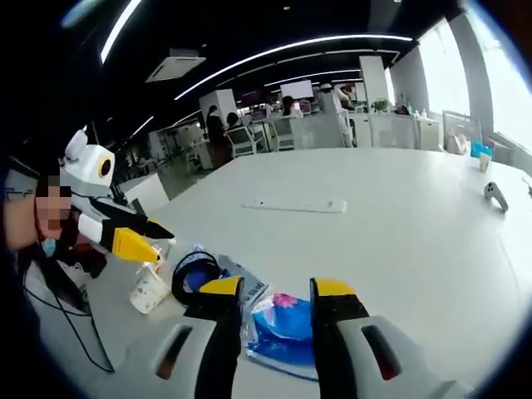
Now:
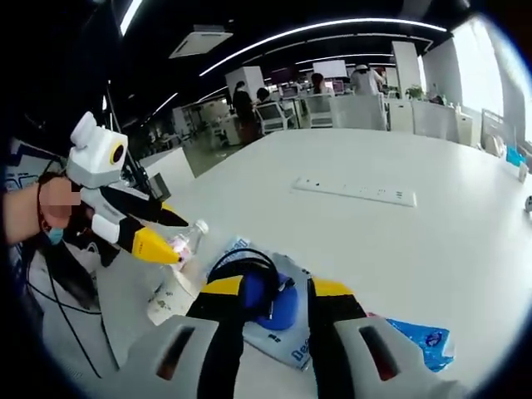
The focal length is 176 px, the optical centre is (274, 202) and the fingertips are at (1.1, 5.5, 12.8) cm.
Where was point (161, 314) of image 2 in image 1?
[139, 299]
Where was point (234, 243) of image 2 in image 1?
[192, 249]
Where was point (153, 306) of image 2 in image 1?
[133, 293]
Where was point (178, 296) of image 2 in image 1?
[152, 285]
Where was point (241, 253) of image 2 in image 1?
[196, 255]
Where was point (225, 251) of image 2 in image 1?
[185, 255]
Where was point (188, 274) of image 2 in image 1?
[161, 275]
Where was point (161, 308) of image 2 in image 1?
[139, 294]
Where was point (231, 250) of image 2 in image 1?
[189, 253]
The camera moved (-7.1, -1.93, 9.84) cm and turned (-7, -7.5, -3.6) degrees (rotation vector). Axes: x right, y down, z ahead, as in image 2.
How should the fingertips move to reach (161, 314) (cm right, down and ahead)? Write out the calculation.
In image 1: (139, 299)
Lens distortion: noticeable, but triangulation still works here
Corrected for the turn = (139, 299) rotated by (7, 7.5, 3.6) degrees = (174, 259)
Disparity in y = 259 - 314 = -55 px
Pixels from centre = 259 - 202 = 57 px
Depth = (focal length * move down - pixels from centre * move ahead) / disparity = (176 * (-1.93) - 57 * 9.84) / (-55) = (-339.68 - 560.88) / (-55) = -900.56 / (-55) = 16.4 cm
Right of the camera ≈ -15.2 cm
Down from the camera ≈ 15.1 cm
From the fingertips = (right, down, depth) - fingertips = (-15.2, 15.1, 16.4) - (1.1, 5.5, 12.8) = (-16.3, 9.6, 3.6) cm
Would the fingertips close on that exact spot? no
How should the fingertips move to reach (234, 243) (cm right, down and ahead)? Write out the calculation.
In image 1: (192, 249)
Lens distortion: too large to triangulate
Depth by eye ≈ 27.8 cm
Right of the camera ≈ -6.5 cm
Down from the camera ≈ 6.7 cm
From the fingertips = (right, down, depth) - fingertips = (-6.5, 6.7, 27.8) - (1.1, 5.5, 12.8) = (-7.6, 1.2, 15.0) cm
Would the fingertips close on that exact spot? no
